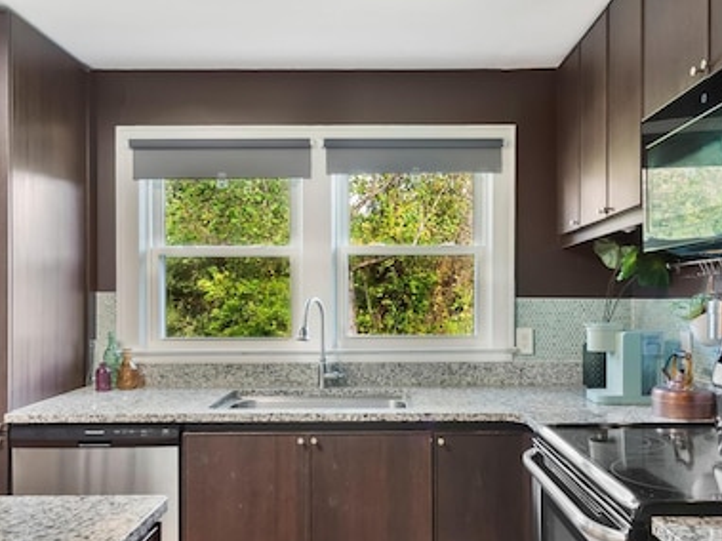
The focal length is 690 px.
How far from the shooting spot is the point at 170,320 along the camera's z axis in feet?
10.7

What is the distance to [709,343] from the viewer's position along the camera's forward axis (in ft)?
7.60

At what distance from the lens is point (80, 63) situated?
3.15 metres

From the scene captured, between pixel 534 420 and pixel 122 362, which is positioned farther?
pixel 122 362

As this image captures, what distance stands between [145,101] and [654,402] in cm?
248

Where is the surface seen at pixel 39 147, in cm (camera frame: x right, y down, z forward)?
(-125, -47, 280)

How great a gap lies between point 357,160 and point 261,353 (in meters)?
0.96

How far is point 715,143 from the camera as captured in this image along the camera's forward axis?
5.20 ft

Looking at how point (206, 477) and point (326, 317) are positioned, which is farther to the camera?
point (326, 317)

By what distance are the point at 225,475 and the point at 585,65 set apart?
2055mm

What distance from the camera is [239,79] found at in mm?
3205

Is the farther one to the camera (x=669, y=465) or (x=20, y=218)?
(x=20, y=218)

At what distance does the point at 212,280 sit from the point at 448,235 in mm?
1118

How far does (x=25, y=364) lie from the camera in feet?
8.74

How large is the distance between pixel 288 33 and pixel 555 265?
1.52 meters

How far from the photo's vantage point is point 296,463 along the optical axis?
98.0 inches

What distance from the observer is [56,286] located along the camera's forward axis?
9.57ft

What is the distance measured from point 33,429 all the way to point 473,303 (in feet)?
6.16

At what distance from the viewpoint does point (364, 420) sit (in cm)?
248

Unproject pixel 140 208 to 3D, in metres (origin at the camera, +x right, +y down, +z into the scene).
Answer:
(-1.00, -0.27, 3.24)

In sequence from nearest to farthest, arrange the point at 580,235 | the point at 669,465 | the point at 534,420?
the point at 669,465 < the point at 534,420 < the point at 580,235

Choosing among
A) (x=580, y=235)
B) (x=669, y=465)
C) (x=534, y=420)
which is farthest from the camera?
(x=580, y=235)

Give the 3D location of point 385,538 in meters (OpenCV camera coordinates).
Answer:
(0.09, 0.97, 2.46)
